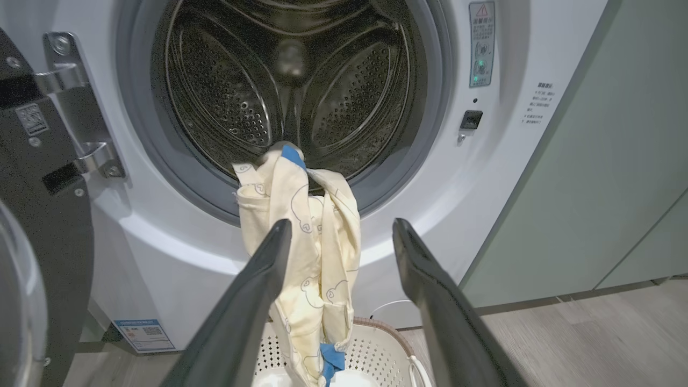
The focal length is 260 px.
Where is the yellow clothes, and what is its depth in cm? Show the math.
Position in the image: (301, 257)
Opposite edges: (274, 145), (344, 355)
Span in the image = sqrt((344 - 274)^2 + (355 - 145)^2) = 221 px
Actual span: about 31.7 cm
Distance from the camera = focal length * actual span / span in the image = 260 * 31.7 / 221 = 37.3 cm
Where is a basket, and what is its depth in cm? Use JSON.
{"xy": [377, 344], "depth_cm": 45.1}
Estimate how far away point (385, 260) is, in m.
0.411
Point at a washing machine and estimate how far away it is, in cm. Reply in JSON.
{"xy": [483, 177], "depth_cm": 34.0}
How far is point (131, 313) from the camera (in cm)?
40.5
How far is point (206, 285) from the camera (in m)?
0.386
